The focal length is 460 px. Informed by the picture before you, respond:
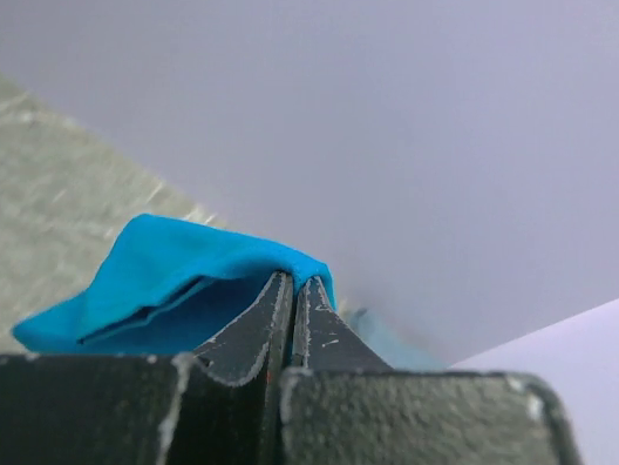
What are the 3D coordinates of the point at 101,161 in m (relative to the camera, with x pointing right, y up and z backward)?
(-0.318, 0.108, -0.702)

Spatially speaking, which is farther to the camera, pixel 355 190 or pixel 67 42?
pixel 355 190

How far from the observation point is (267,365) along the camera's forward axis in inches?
2.93

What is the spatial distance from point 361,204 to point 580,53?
37.9 centimetres

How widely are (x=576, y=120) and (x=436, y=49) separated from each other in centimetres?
23.2

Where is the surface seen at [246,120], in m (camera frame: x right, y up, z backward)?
(-0.093, 0.167, -0.685)

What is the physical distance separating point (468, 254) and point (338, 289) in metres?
0.267

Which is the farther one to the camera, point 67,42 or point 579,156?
point 579,156

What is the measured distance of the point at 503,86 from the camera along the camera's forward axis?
61.1 centimetres

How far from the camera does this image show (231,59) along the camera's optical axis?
24.42 inches

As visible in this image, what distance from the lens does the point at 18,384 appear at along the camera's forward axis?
0.110ft

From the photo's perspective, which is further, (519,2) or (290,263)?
(519,2)

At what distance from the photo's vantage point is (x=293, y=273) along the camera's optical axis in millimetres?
141

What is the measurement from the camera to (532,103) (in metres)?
0.625

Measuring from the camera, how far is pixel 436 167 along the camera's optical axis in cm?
71.3

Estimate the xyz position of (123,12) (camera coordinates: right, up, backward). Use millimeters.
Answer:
(-240, 284, -588)

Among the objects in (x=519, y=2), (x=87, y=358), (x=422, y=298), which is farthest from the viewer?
(x=422, y=298)

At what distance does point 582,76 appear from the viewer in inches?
23.29

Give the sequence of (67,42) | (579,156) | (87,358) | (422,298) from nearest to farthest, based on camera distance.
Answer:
(87,358) → (67,42) → (579,156) → (422,298)

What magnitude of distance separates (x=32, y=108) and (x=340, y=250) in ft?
1.786

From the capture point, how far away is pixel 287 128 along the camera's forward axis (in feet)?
2.259

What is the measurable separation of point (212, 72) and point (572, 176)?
22.31 inches

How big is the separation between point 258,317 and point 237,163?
662 mm
